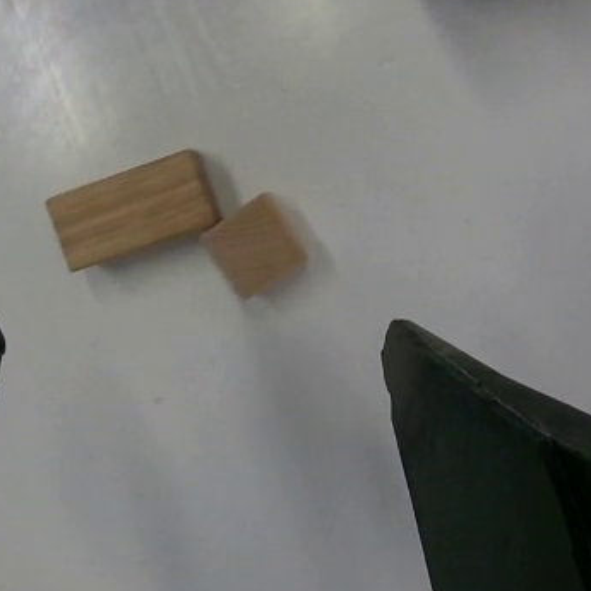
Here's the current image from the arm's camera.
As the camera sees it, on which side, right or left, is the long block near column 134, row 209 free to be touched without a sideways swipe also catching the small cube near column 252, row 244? Left
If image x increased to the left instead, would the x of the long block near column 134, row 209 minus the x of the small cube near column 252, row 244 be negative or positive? Positive
